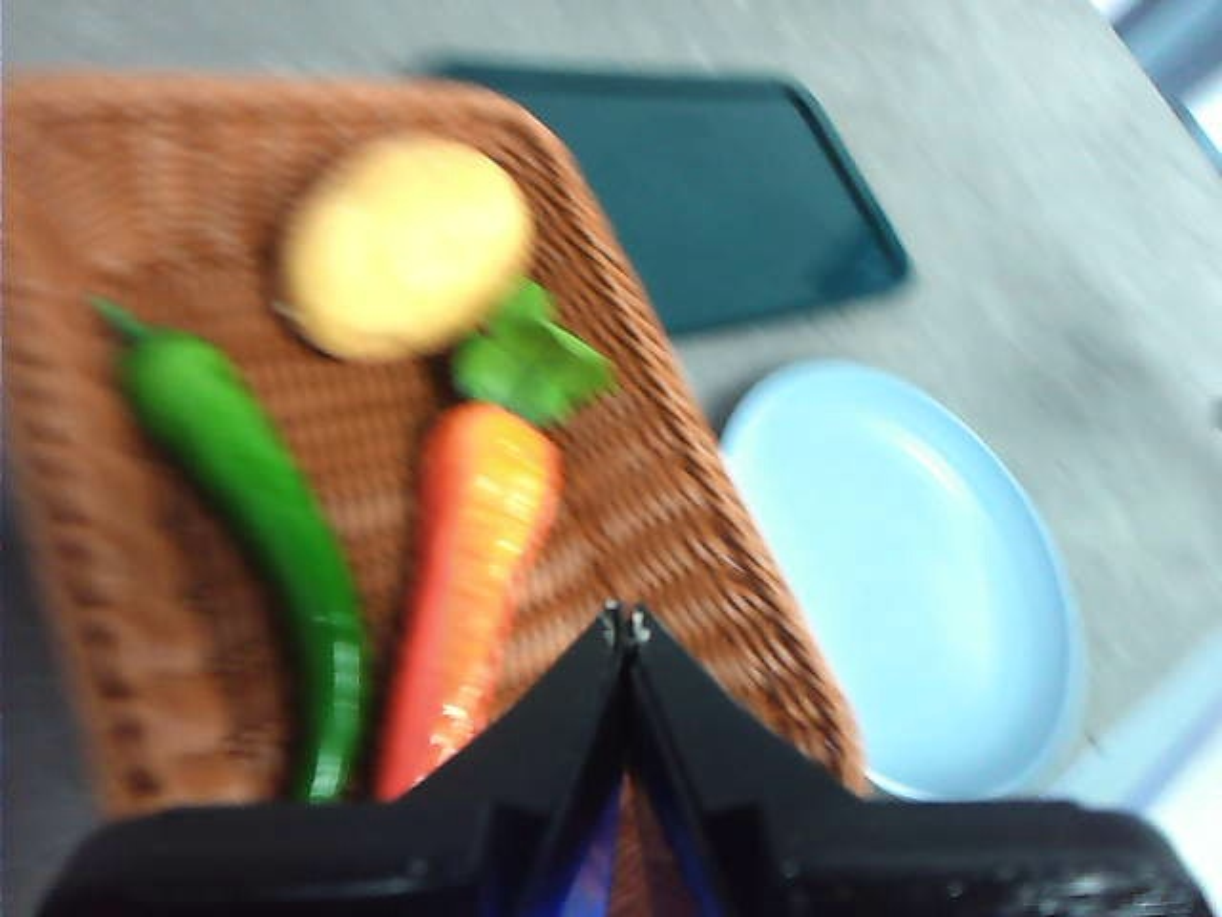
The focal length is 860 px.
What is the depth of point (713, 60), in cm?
53.3
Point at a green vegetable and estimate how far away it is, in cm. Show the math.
Position in the image: (524, 363)
Edges: (486, 324), (570, 415)
Span in the image = sqrt((570 - 486)^2 + (415 - 324)^2) = 124 px
True span ≈ 4.3 cm
Depth = focal length * true span / span in the image = 860 * 4.3 / 124 = 29.8 cm
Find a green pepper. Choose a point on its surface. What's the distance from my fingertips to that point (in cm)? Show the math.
Where the fingertips would meet: at (625, 634), depth ≈ 13.3 cm
Green pepper: at (193, 402), depth ≈ 24.9 cm
Ahead = object depth - fingertip depth = 24.9 - 13.3 = 11.6 cm
Right of the fingertips ≈ -12.3 cm
Down from the fingertips ≈ -4.3 cm
Distance = sqrt(ahead^2 + right^2 + down^2) = sqrt(11.6^2 + (-12.3)^2 + (-4.3)^2) = 17.4 cm
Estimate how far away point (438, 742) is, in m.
0.251
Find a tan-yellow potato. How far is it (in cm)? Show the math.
Position in the image: (409, 239)
Edges: (311, 339), (489, 161)
Span in the image = sqrt((489 - 311)^2 + (339 - 161)^2) = 252 px
True span ≈ 8.7 cm
Depth = focal length * true span / span in the image = 860 * 8.7 / 252 = 29.7 cm
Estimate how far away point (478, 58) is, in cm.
43.2
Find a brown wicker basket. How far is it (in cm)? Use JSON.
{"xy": [149, 186], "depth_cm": 28.0}
